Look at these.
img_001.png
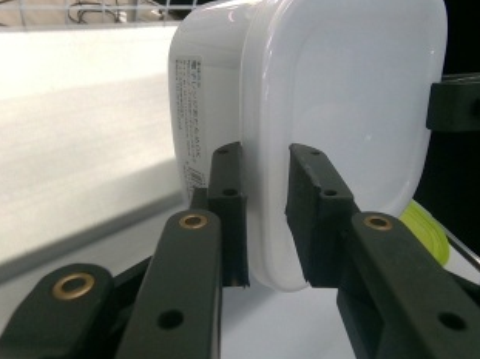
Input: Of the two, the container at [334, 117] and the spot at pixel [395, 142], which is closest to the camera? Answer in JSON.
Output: {"value": "container at [334, 117]"}
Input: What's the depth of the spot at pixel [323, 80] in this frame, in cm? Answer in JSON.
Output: {"value_cm": 13.4}
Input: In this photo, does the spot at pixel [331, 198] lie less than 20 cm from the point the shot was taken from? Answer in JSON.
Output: {"value": true}
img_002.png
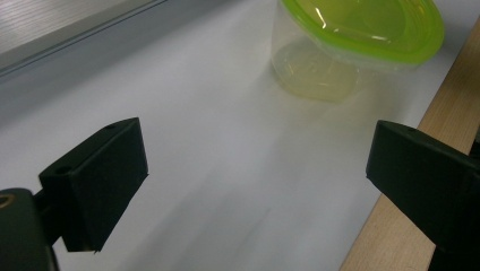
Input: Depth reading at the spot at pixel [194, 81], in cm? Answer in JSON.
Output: {"value_cm": 18.4}
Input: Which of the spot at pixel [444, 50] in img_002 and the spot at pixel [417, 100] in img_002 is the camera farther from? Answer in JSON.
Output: {"value": "spot at pixel [444, 50] in img_002"}
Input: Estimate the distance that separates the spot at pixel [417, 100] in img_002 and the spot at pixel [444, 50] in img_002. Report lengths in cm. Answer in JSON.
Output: {"value_cm": 9.4}
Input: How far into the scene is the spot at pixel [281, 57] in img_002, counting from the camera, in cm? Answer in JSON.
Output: {"value_cm": 21.0}
